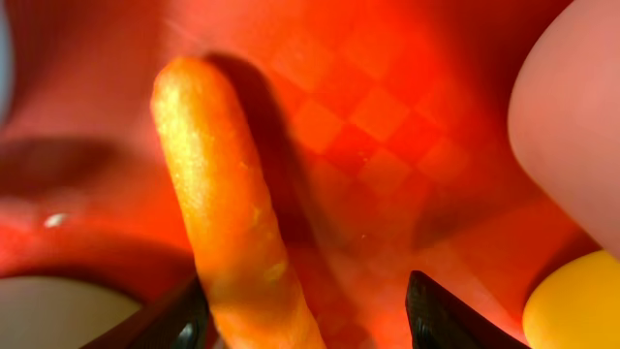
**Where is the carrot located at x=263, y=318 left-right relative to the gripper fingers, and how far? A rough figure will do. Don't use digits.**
Left one centimetre.

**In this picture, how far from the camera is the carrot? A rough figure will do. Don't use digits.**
Eight centimetres.

